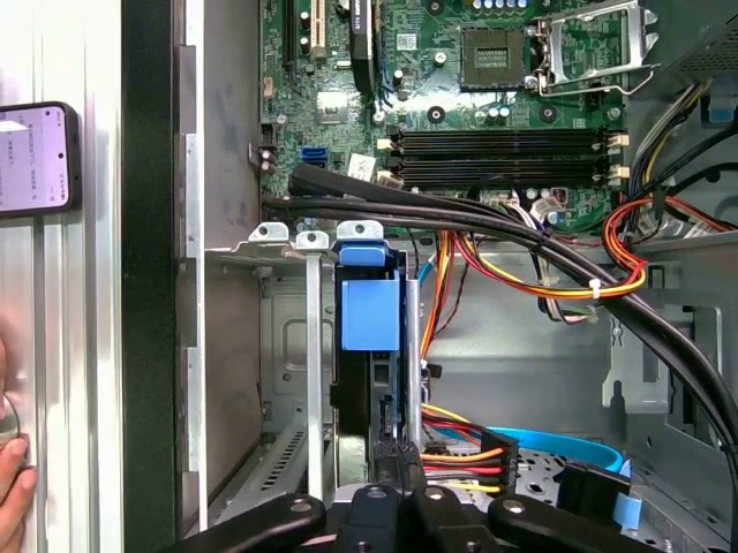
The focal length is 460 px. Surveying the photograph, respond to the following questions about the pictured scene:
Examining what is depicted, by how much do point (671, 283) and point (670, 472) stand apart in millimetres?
108

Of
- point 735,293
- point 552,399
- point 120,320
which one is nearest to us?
point 120,320

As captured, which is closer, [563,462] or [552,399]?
[563,462]

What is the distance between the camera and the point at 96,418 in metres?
0.34

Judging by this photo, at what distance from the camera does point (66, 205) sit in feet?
1.06

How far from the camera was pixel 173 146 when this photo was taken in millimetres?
156

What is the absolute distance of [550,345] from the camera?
320mm

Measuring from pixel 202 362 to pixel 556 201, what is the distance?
0.23 metres

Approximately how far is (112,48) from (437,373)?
33.7cm

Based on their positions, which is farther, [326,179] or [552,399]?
[552,399]

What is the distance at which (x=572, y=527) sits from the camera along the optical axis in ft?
0.32

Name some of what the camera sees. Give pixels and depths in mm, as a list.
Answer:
- disk (369, 380): 173 mm
- phone (37, 159): 324 mm
- metal drive cage (315, 346): 172 mm

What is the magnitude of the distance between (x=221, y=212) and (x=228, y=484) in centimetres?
14.4

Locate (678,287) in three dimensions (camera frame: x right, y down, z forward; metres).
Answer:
(0.171, 0.003, 0.249)

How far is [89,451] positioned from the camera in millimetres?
336

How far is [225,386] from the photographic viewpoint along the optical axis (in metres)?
0.24

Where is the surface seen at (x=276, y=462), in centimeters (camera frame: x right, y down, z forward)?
(-5.1, 9.9, 24.8)

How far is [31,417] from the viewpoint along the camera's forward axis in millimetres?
338
